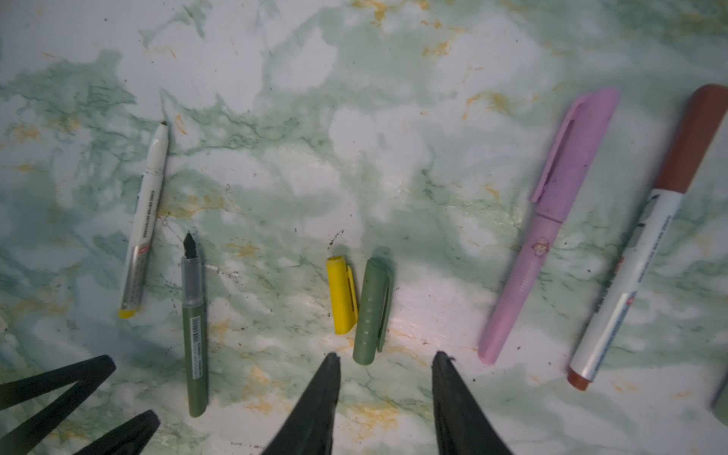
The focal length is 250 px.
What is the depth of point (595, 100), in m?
0.11
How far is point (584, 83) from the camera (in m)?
0.12
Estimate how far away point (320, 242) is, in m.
0.15
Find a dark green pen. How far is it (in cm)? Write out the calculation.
Location: (193, 299)
Endpoints: (189, 233), (200, 414)
Size in pixels = √((200 - 189)² + (414 - 233)²) = 181 px
True size ≈ 12.2 cm
Depth = focal length · true size / size in pixels = 250 · 12.2 / 181 = 16.9 cm
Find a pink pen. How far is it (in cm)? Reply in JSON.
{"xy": [585, 125], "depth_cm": 11.3}
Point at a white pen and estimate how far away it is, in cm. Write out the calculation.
Location: (145, 212)
Endpoints: (126, 318), (162, 122)
Size in pixels = √((162 - 126)² + (318 - 122)²) = 199 px
True size ≈ 12.9 cm
Depth = focal length · true size / size in pixels = 250 · 12.9 / 199 = 16.2 cm
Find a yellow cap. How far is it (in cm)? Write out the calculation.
Location: (345, 311)
Endpoints: (338, 256), (347, 332)
Size in pixels = √((347 - 338)² + (332 - 256)²) = 77 px
True size ≈ 4.2 cm
Depth = focal length · true size / size in pixels = 250 · 4.2 / 77 = 13.6 cm
